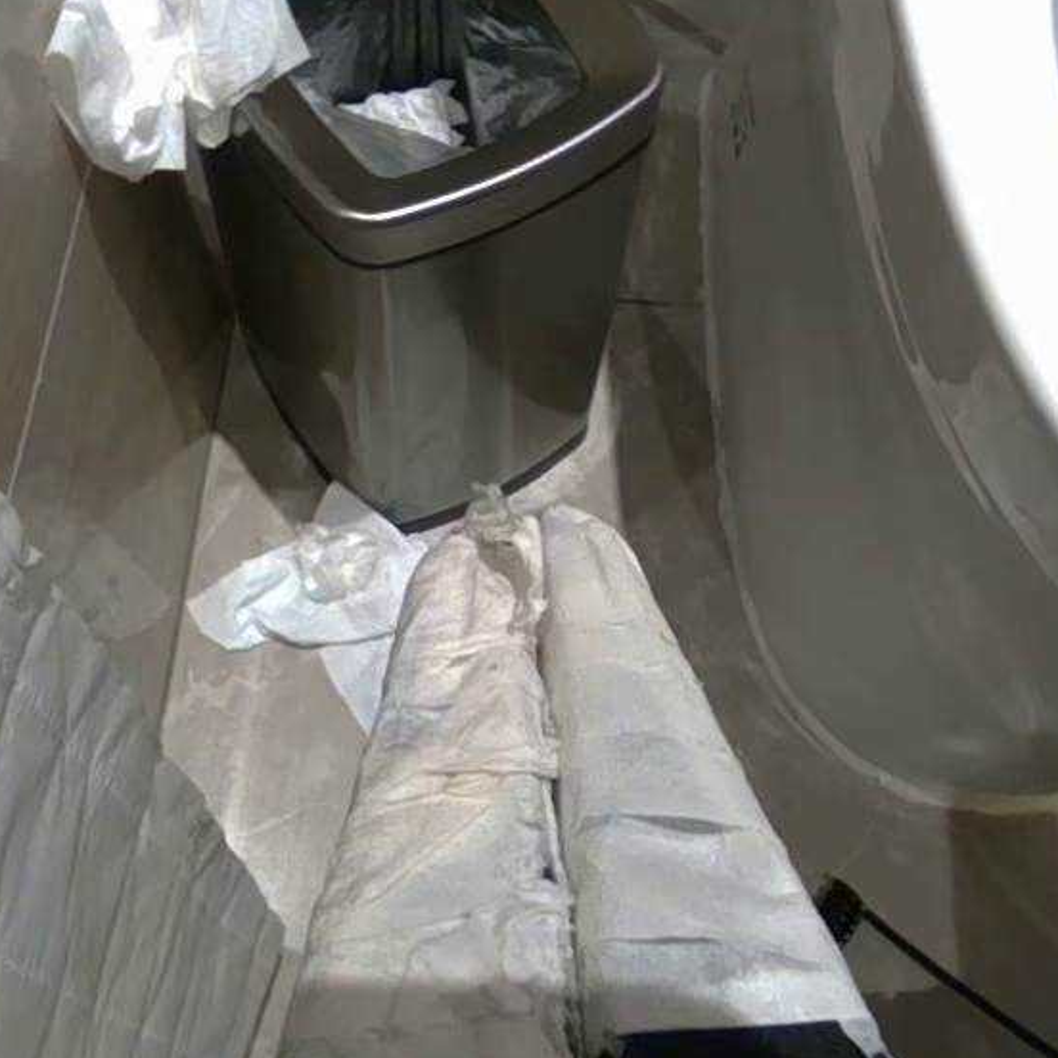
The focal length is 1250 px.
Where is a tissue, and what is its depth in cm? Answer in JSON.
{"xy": [177, 37], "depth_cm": 54.7}
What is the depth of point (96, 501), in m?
0.619
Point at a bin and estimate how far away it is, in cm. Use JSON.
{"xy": [424, 257], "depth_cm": 55.1}
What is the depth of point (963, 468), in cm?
42.8
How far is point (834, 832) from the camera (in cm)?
74.9
